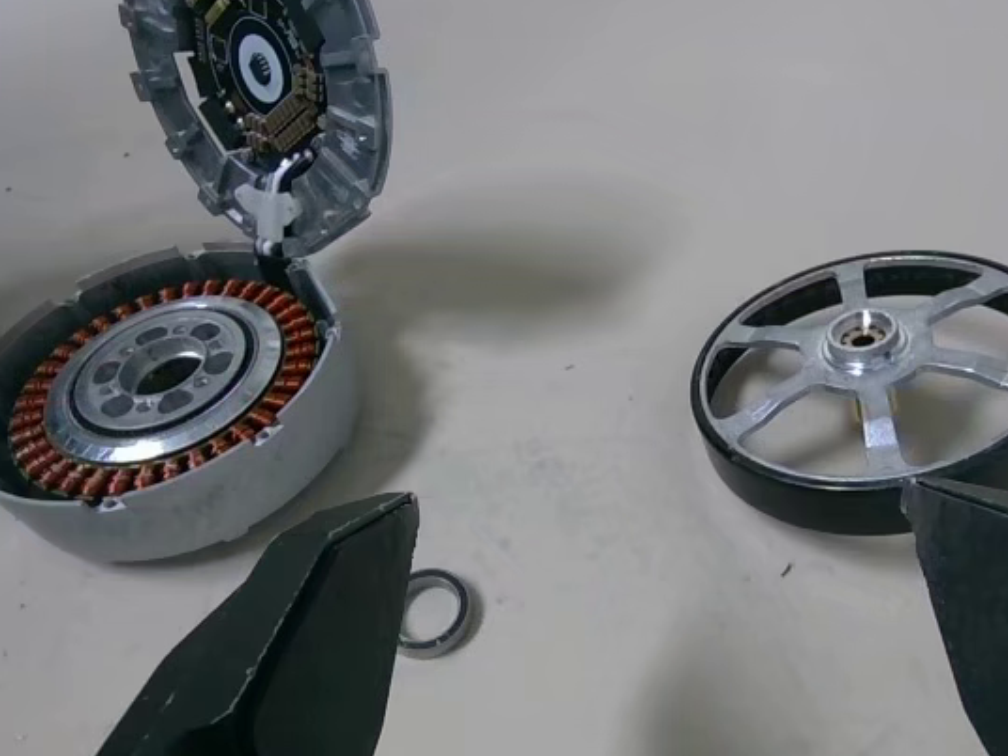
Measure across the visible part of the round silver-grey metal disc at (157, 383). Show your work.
True span ≈ 6.0 cm
Edge pixels: (49, 437), (276, 324)
Span in the image = √((276 − 49)² + (437 − 324)²) = 254 px
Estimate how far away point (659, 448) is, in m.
0.188
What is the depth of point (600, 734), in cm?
14.5
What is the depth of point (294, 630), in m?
0.065
